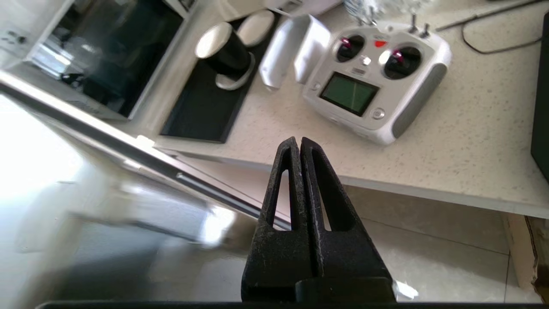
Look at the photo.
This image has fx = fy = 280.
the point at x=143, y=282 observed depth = 67.6 centimeters
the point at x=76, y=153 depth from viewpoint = 55.0 centimeters
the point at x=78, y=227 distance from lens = 57.1 centimeters
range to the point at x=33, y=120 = 49.6 centimeters
